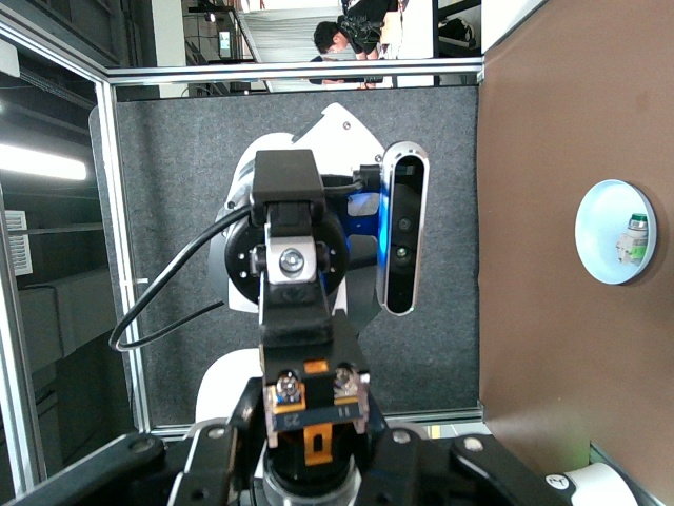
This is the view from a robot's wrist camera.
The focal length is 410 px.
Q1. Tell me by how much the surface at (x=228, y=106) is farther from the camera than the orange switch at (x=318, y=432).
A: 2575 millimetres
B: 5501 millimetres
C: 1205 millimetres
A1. C

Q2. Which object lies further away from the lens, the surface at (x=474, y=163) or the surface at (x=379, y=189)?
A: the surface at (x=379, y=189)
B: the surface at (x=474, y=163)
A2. B

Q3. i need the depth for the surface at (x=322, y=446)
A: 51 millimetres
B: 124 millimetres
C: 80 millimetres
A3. B

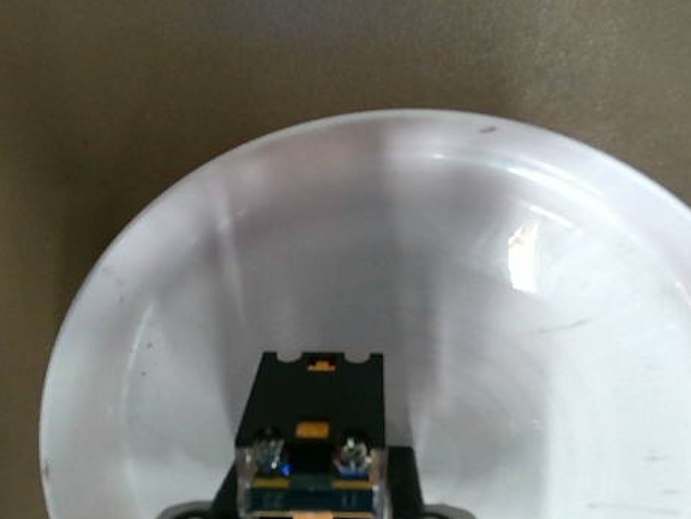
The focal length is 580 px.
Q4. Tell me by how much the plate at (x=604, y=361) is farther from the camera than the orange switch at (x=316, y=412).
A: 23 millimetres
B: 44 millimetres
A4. A

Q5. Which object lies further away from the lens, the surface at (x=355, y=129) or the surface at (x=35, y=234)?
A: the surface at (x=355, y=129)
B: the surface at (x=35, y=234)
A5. B

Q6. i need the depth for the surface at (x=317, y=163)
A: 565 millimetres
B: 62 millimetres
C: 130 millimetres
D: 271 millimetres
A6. C

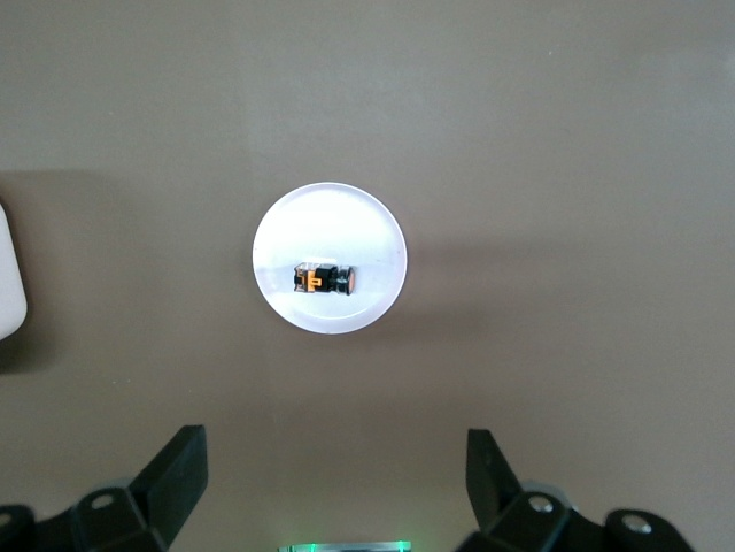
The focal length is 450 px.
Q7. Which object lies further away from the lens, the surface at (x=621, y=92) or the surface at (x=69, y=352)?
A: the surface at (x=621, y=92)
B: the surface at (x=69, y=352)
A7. B

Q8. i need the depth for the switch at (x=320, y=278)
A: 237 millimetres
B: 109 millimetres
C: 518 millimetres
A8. C

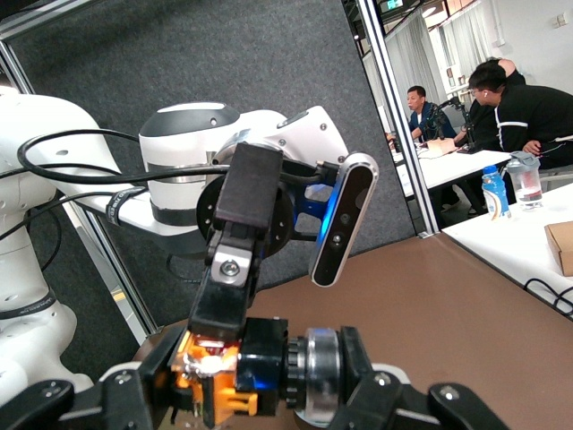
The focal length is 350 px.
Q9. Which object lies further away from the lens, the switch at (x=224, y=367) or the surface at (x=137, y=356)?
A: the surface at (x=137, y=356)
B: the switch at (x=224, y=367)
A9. A

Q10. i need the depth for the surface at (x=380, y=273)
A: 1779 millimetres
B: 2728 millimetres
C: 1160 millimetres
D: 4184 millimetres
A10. C

